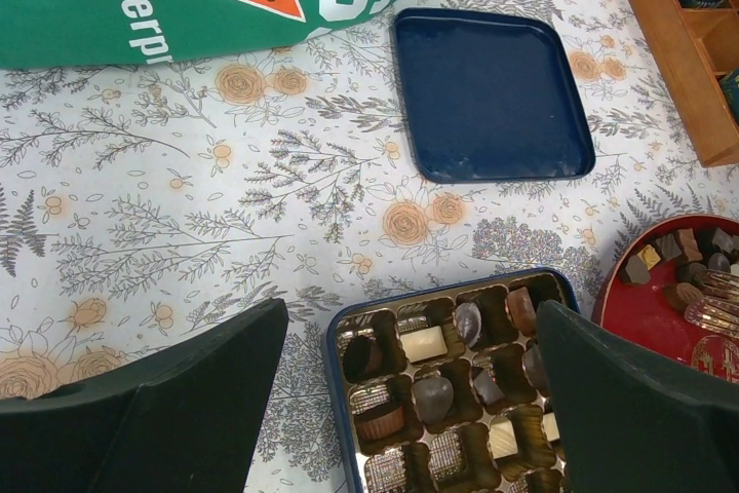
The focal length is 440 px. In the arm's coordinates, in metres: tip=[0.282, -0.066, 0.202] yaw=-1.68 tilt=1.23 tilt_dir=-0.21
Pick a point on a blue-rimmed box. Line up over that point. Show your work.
Blue-rimmed box: pixel (375, 317)
Spot straight below the gripper: (350, 358)
Gap right in the image ≈ 0.014 m
Gap up in the image ≈ 0.027 m
Image right, in the arm's axes = (cos(yaw), sin(yaw)) = (cos(-1.68), sin(-1.68)) = (-0.109, -0.994)
Image up, in the arm's axes = (-sin(yaw), cos(yaw)) = (0.994, -0.109)
Move = gap right × image right + gap up × image up = 0.014 × (-0.109, -0.994) + 0.027 × (0.994, -0.109) = (0.025, -0.017) m
Target = tip + move = (0.282, -0.066) + (0.025, -0.017) = (0.307, -0.083) m
Length of the move = √(0.025² + (-0.017)²) = 0.030 m
Lined up before moving (within 0.02 m)? 0.030 ≥ 0.02, so no
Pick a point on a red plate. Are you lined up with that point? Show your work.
Red plate: pixel (634, 313)
Spot straight below the gripper: (350, 358)
Gap right in the image ≈ 0.259 m
Gap up in the image ≈ 0.050 m
Image right, in the arm's axes = (cos(yaw), sin(yaw)) = (cos(-1.68), sin(-1.68)) = (-0.109, -0.994)
Image up, in the arm's axes = (-sin(yaw), cos(yaw)) = (0.994, -0.109)
Move = gap right × image right + gap up × image up = 0.259 × (-0.109, -0.994) + 0.050 × (0.994, -0.109) = (0.021, -0.263) m
Target = tip + move = (0.282, -0.066) + (0.021, -0.263) = (0.303, -0.329) m
Length of the move = √(0.021² + (-0.263)²) = 0.264 m
Lined up (within 0.02 m)? 0.264 ≥ 0.02, so no
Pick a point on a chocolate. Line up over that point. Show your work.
Chocolate: pixel (679, 293)
Spot straight below the gripper: (350, 358)
Gap right in the image ≈ 0.304 m
Gap up in the image ≈ 0.069 m
Image right, in the arm's axes = (cos(yaw), sin(yaw)) = (cos(-1.68), sin(-1.68)) = (-0.109, -0.994)
Image up, in the arm's axes = (-sin(yaw), cos(yaw)) = (0.994, -0.109)
Move = gap right × image right + gap up × image up = 0.304 × (-0.109, -0.994) + 0.069 × (0.994, -0.109) = (0.035, -0.310) m
Target = tip + move = (0.282, -0.066) + (0.035, -0.310) = (0.317, -0.376) m
Length of the move = √(0.035² + (-0.310)²) = 0.312 m
Lined up before moving (within 0.02 m)? 0.312 ≥ 0.02, so no
